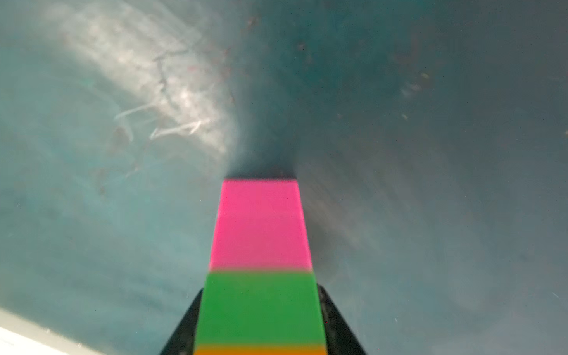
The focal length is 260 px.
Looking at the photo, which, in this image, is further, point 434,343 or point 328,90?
point 434,343

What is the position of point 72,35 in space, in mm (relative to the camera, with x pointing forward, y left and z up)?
(70, 66, 41)

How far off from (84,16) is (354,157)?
0.344ft

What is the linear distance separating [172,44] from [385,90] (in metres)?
0.074

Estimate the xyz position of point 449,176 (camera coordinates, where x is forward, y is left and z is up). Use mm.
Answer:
(123, -70, 1)

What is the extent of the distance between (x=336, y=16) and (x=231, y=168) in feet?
0.207

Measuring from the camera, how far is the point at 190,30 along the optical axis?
2.96 inches

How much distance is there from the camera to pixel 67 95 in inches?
3.17

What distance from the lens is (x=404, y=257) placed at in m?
0.154

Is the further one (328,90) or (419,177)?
(419,177)

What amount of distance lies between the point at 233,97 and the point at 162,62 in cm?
2.6

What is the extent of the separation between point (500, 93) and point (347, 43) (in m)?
0.061

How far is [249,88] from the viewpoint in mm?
89

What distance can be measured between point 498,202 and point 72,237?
8.06 inches

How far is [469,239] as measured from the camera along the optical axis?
5.94 inches

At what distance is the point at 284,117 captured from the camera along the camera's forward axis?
97mm

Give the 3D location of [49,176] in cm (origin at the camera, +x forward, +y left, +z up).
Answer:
(9.7, 9.8, 0.0)

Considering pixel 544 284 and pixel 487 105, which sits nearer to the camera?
pixel 487 105

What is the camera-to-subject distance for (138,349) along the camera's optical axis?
7.55 inches

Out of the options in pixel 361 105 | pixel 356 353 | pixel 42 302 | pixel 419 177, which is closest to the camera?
pixel 356 353

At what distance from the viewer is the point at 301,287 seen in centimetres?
7.8

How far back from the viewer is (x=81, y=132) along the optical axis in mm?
89

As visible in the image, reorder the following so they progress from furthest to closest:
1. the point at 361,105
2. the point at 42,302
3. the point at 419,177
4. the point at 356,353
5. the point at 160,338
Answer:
the point at 160,338 > the point at 42,302 > the point at 419,177 > the point at 361,105 > the point at 356,353
